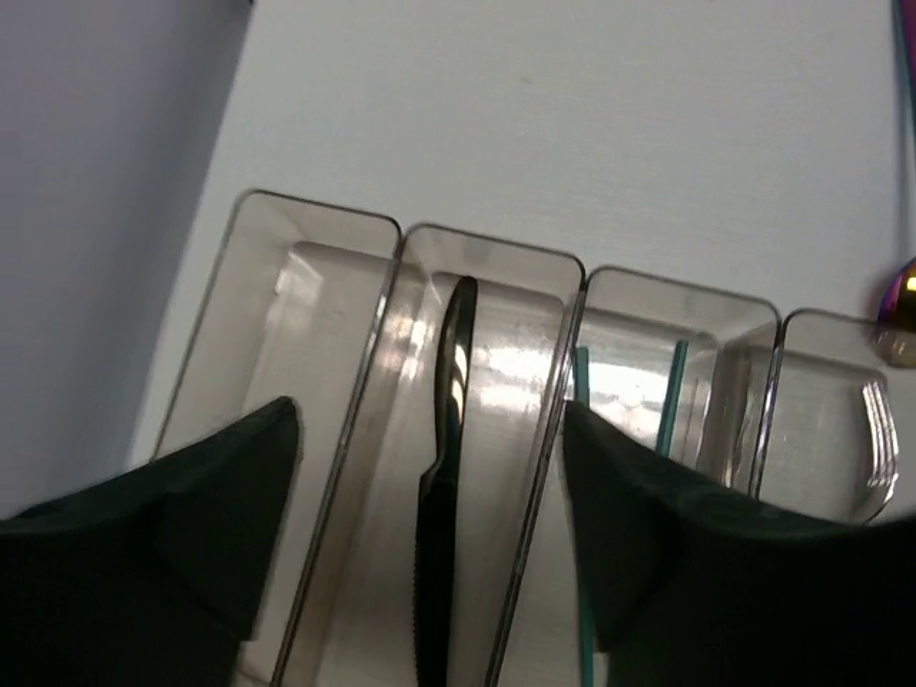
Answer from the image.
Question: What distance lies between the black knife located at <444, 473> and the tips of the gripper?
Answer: 5.4 inches

